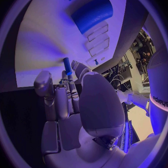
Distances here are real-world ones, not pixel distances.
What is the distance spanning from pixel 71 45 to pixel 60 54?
3.8 centimetres

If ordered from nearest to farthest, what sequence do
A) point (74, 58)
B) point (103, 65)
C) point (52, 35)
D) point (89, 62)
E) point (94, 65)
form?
point (52, 35)
point (74, 58)
point (89, 62)
point (94, 65)
point (103, 65)

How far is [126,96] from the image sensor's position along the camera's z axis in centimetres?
36.3

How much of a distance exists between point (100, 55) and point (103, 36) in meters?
0.115

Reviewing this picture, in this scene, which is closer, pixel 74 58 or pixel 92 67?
pixel 74 58

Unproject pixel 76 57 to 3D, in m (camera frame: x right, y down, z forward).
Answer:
(-0.025, -0.074, 0.165)

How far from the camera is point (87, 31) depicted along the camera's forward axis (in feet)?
0.292

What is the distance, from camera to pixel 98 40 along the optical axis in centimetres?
10.9

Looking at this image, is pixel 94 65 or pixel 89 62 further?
pixel 94 65

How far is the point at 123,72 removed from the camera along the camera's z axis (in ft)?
3.926

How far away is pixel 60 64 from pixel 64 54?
0.040 m

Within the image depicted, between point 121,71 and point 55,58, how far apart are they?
1654 mm

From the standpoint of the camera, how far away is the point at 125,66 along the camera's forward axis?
1157mm

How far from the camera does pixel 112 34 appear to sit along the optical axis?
11.5 centimetres

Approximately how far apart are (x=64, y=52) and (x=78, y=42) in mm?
43

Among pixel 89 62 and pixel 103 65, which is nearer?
pixel 89 62

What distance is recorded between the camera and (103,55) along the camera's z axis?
0.722ft

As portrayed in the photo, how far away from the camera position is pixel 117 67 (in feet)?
2.305

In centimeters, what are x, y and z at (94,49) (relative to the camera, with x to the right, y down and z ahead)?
(3.0, -8.2, 13.3)

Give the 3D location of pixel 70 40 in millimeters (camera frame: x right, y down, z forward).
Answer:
(-32, -81, 97)

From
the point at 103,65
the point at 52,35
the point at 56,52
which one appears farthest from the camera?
the point at 103,65

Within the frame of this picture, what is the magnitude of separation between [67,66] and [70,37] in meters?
0.058

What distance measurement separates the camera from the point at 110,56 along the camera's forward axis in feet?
0.877
